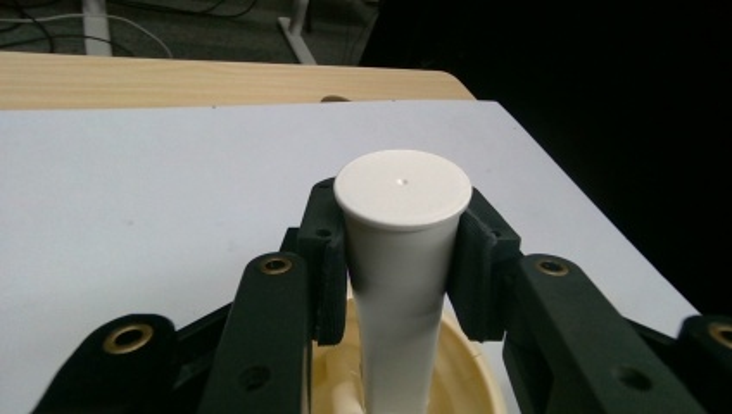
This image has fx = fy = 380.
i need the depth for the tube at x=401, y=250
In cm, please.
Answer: 8.6
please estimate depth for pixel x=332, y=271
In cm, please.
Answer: 8.1
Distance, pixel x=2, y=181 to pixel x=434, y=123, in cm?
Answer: 37.9
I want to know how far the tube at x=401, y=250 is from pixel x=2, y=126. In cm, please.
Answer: 30.3
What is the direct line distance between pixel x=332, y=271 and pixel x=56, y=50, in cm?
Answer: 150.1
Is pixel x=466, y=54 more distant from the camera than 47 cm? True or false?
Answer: True
